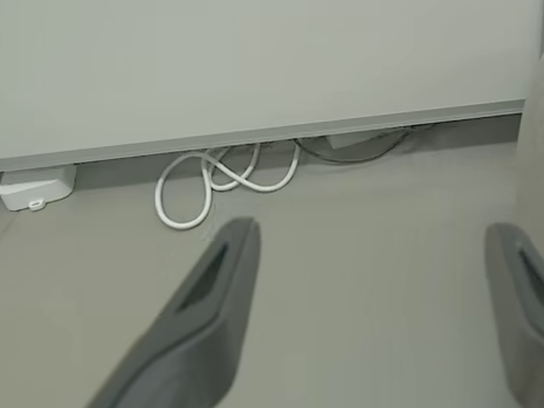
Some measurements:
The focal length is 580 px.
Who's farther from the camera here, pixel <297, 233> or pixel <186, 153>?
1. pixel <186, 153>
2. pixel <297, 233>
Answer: 1
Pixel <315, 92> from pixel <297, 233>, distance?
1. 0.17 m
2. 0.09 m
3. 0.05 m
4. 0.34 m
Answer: 1
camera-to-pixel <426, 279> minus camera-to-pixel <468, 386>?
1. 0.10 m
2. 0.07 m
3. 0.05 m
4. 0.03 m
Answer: 1
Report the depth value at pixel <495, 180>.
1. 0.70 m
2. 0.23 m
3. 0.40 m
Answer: 1
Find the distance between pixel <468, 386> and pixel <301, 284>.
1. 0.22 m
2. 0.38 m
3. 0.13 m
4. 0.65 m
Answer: 1
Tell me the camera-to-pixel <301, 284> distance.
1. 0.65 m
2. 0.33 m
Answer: 1
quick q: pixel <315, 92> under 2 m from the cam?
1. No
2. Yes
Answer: 2
